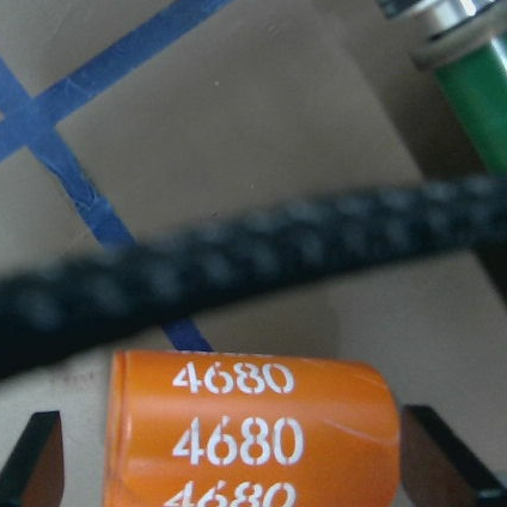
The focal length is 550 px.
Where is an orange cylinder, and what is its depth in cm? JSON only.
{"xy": [213, 429], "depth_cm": 12.9}
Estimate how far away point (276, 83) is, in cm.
18.0
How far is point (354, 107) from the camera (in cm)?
18.3
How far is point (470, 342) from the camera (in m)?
0.198
